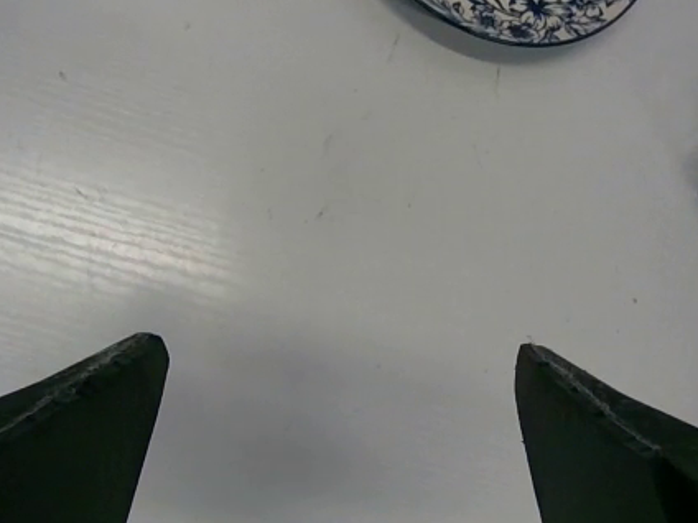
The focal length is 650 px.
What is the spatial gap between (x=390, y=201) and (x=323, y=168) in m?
0.041

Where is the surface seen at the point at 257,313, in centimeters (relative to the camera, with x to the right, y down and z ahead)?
(-4.6, 2.6, 32.9)

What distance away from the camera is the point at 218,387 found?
322mm

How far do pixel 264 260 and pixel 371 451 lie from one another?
0.382 feet

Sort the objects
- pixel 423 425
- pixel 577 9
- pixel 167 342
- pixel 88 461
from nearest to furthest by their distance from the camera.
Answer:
pixel 88 461 < pixel 167 342 < pixel 423 425 < pixel 577 9

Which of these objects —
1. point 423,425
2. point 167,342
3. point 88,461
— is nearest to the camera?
point 88,461

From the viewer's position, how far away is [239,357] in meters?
0.326

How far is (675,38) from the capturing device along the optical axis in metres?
0.413

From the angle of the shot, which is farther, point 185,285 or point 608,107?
point 608,107

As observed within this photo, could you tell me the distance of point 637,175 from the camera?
1.310 ft

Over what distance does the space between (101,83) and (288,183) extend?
10.1 cm

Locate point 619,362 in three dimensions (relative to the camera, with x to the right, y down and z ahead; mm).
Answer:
(166, 62, 389)

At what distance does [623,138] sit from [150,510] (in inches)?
13.46

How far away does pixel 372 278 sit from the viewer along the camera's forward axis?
0.347 meters

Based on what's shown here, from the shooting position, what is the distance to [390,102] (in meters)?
0.355

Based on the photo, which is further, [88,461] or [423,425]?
[423,425]

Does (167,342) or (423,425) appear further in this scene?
(423,425)

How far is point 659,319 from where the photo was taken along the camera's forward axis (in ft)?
1.311

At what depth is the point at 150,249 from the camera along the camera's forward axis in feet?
1.037

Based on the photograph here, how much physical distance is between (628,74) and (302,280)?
0.243 metres

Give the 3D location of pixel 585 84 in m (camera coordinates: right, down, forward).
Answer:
(0.143, -0.107, 0.391)

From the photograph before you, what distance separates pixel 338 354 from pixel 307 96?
13.6 centimetres

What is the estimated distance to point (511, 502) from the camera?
1.197 feet
